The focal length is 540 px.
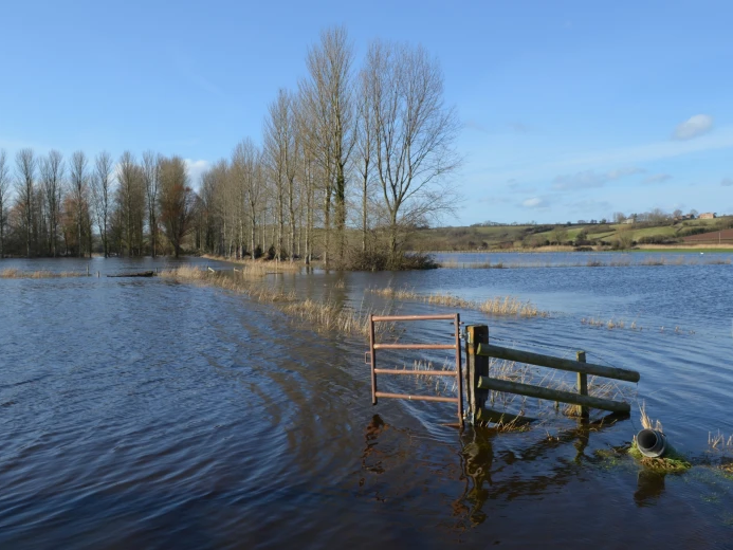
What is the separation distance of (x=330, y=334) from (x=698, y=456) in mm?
11330

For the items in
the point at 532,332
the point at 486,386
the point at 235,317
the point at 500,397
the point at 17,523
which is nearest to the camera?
the point at 17,523

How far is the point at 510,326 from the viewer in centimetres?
1876

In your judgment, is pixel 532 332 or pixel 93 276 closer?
pixel 532 332

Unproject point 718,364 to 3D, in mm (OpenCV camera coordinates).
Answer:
(8502, 2156, 13036)

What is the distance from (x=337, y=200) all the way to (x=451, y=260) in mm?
15616

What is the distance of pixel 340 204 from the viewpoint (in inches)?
1879

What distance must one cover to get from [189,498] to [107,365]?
845 cm

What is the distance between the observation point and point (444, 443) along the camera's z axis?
795cm

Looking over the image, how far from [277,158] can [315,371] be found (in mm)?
47588

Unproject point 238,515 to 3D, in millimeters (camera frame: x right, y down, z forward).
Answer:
(-1371, 2576, 5818)

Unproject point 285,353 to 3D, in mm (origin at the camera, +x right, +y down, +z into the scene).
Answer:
(-2180, 2107, 14531)

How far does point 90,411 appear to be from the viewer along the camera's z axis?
9620 millimetres

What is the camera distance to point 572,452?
762cm

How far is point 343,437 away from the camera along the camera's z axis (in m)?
8.31

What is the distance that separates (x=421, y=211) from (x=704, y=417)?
40.7m

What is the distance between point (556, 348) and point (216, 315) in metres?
13.6

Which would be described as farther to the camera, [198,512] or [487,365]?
[487,365]

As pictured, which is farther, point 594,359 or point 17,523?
point 594,359

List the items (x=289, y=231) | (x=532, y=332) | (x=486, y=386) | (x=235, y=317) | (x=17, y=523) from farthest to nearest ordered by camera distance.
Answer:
(x=289, y=231) > (x=235, y=317) > (x=532, y=332) > (x=486, y=386) > (x=17, y=523)

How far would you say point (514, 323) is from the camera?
1948cm

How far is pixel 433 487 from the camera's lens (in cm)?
654

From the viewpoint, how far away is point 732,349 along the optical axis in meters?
14.7
